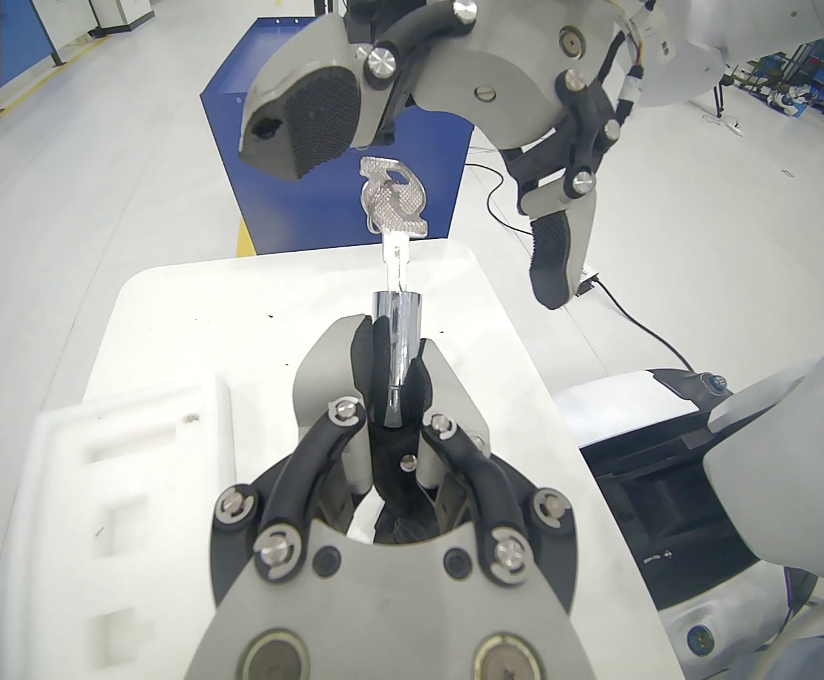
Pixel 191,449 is 3.4 centimeters above the table.
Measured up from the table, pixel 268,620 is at 29.4 centimeters.
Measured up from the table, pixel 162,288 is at 0.0 centimeters.
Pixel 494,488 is 28.7 centimeters above the table.
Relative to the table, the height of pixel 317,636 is 29.5 centimeters.
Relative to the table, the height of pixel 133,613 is 3.3 centimeters.
